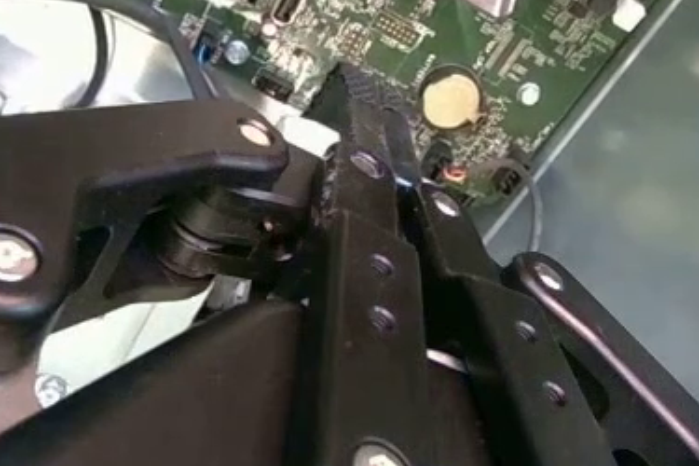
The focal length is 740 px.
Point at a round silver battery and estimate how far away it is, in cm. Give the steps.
Location: (455, 97)
Endpoints: (418, 97), (483, 97)
Size in the image = 483 − 418 = 65 px
Actual size ≈ 2.2 cm
Depth = focal length × actual size ÷ size in the image = 740 × 2.2 ÷ 65 = 25.0 cm
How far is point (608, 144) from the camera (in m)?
0.23
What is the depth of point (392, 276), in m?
0.09
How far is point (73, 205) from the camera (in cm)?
8.0
